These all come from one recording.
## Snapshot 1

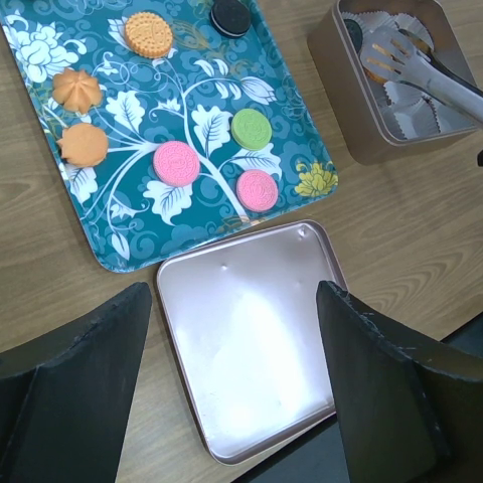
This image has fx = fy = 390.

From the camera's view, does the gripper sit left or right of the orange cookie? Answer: right
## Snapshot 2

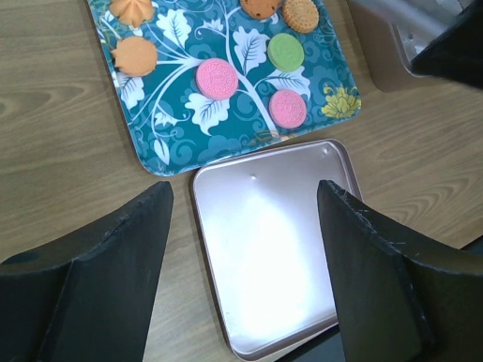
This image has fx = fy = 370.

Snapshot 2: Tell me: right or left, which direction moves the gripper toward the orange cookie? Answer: left
